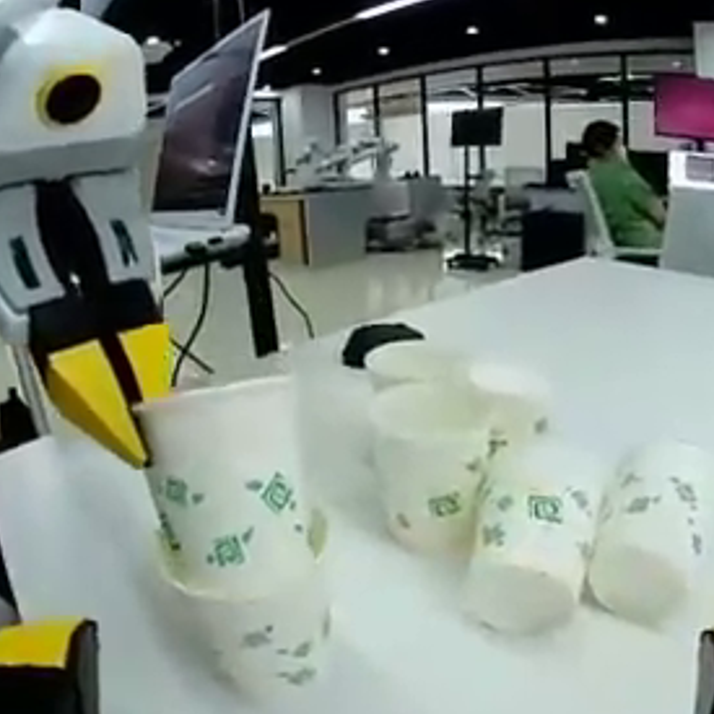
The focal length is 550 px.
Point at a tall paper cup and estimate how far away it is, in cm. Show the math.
Pixel: (411, 362)
Opposite edges: (364, 368), (463, 358)
Apparent size = sqrt((463 - 364)^2 + (368 - 358)^2) = 100 px
Physical size ≈ 6.7 cm
Distance from the camera = focal length * physical size / apparent size = 550 * 6.7 / 100 = 36.9 cm
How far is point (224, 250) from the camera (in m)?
0.540
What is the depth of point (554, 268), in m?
1.074
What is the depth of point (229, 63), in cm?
55.9
